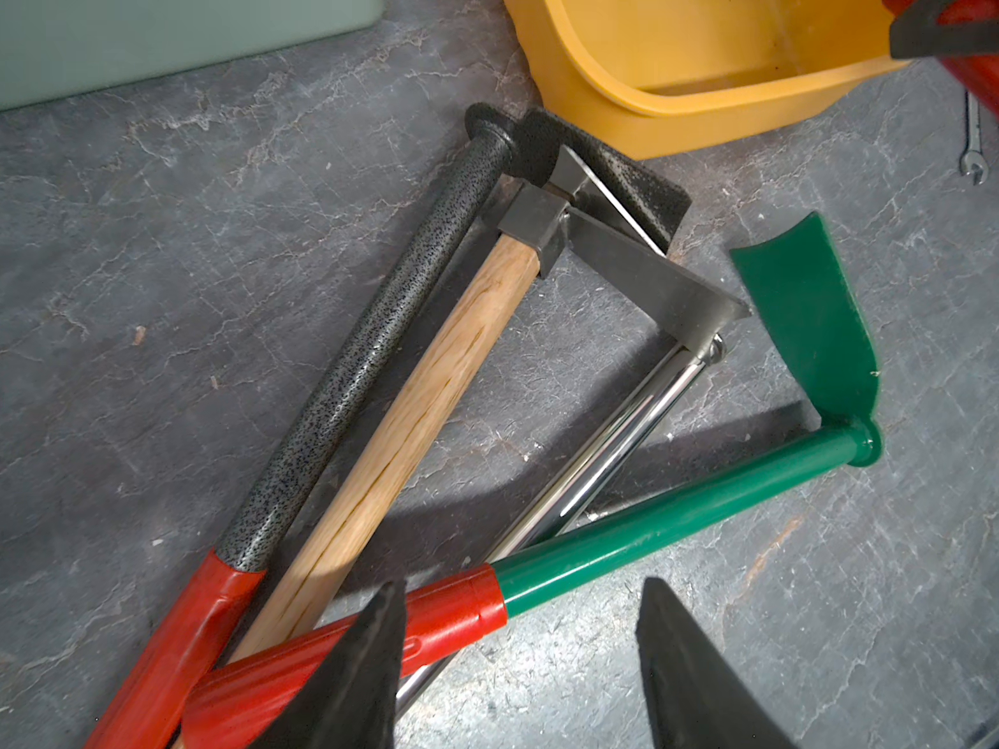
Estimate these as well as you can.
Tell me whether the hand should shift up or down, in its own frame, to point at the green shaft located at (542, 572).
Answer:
down
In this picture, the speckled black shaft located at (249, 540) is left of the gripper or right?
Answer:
left
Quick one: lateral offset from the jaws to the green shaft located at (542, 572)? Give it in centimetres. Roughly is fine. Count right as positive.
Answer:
+1
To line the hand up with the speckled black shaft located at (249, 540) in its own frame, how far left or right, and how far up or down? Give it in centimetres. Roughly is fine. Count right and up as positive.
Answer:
(-11, -5)
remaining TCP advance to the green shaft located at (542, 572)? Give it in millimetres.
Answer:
65
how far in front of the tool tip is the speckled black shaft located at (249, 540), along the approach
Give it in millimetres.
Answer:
68
